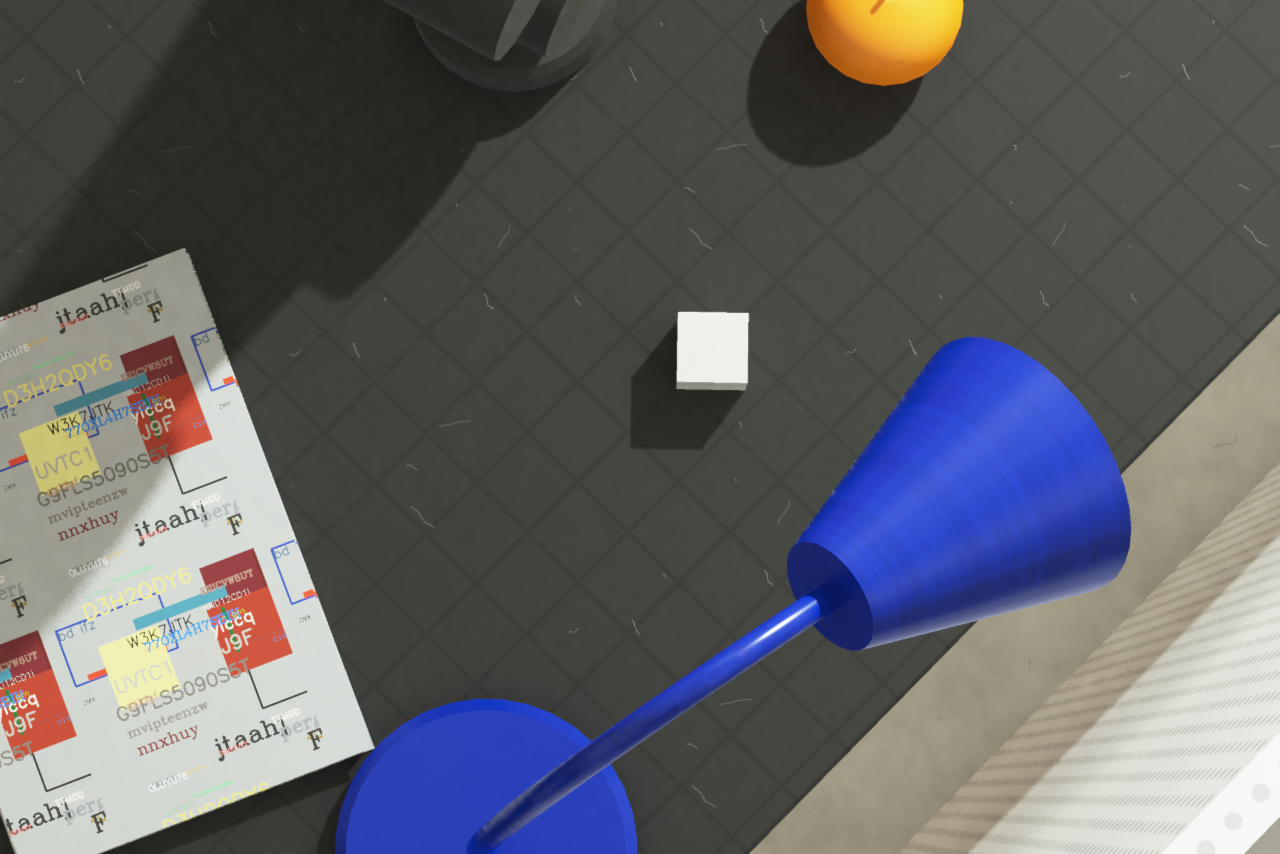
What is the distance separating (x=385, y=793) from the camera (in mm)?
1638

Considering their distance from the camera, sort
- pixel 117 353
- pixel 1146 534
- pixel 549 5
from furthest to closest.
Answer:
pixel 1146 534 > pixel 117 353 > pixel 549 5

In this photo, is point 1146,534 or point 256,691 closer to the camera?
point 256,691

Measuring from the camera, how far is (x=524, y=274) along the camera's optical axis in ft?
5.506

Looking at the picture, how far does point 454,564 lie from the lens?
1.666 m

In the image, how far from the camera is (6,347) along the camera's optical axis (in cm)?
166.1

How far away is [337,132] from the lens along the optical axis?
1.684 metres

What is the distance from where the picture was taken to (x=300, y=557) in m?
1.652

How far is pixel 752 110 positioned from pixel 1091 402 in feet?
0.649

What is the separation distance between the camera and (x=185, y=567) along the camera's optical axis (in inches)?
65.01

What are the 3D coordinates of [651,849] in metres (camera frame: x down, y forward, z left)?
(0.184, 1.654, -0.005)

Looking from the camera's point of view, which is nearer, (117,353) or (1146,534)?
(117,353)

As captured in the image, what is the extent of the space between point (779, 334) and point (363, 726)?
0.823ft

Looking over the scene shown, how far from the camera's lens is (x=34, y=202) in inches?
66.20

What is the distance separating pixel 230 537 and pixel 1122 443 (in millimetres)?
393

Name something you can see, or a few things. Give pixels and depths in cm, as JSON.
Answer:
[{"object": "block", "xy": [712, 351], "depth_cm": 164.4}]

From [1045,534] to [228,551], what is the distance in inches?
20.91

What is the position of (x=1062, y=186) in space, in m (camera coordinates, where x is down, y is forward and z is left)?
(-0.107, 1.682, -0.187)
